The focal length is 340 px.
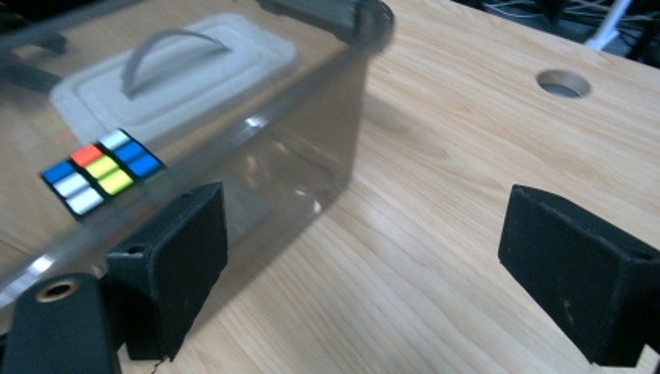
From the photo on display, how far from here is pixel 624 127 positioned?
0.295 m

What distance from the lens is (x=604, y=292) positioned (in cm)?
6.3

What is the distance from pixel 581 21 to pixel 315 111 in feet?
6.229

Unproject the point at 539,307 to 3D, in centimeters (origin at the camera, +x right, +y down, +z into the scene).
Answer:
(12.7, 7.3, 20.3)

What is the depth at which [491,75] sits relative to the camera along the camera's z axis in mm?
353

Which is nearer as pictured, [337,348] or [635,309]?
[635,309]

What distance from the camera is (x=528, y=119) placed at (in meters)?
0.308

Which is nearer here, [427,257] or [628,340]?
[628,340]

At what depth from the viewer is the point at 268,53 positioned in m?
0.399

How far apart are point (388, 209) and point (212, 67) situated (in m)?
0.268

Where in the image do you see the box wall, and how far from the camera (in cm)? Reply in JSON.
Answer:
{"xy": [312, 131], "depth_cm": 19.7}

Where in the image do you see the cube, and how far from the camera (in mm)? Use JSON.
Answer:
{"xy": [100, 173], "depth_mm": 205}

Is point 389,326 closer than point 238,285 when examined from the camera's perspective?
Yes

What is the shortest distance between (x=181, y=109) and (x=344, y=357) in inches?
10.96

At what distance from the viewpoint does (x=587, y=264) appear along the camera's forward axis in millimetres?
67

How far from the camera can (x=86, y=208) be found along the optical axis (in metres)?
0.189

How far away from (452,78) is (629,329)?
1.082 feet

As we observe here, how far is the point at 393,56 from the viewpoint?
0.383 metres

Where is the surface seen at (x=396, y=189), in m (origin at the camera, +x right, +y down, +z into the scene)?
(0.052, 0.002, 0.265)
